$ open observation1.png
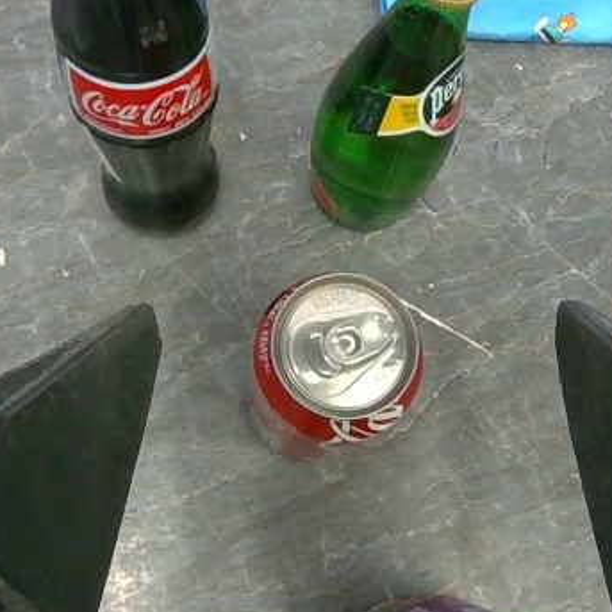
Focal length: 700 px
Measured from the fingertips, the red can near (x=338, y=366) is 0.10 m away.
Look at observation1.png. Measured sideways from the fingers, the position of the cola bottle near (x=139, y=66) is 0.07 m to the left.
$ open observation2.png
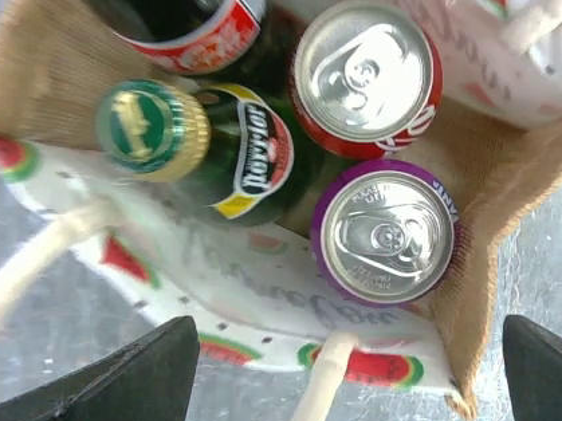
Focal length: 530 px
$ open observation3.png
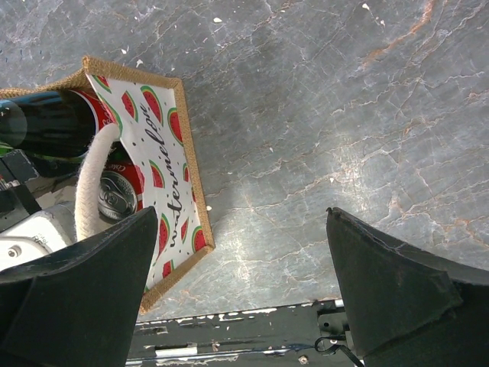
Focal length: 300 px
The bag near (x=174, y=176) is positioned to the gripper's left.
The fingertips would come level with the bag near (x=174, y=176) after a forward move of 0.13 m.
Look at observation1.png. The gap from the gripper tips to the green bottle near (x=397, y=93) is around 0.16 m.
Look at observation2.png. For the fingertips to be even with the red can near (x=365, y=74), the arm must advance 0.10 m.
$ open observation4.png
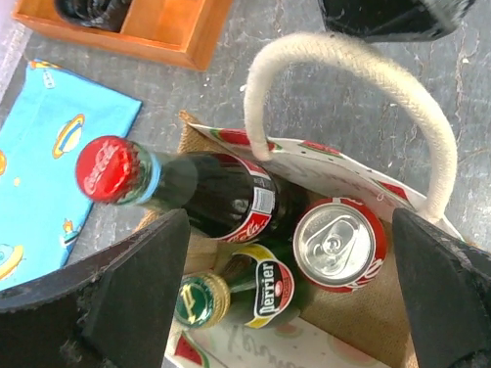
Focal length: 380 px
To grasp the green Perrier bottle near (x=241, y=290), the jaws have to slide left.
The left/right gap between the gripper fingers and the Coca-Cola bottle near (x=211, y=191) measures 0.04 m to the left.
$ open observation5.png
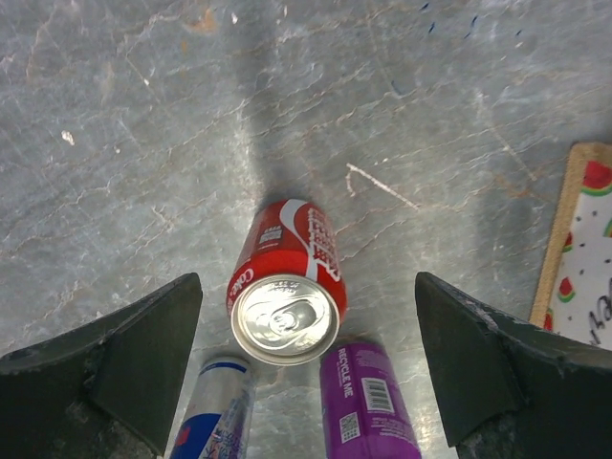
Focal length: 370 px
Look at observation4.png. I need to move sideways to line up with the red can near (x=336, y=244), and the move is 0.03 m to the right.
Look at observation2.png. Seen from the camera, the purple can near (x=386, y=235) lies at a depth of 0.21 m.
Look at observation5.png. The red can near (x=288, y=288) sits 0.03 m from the gripper's fingertips.
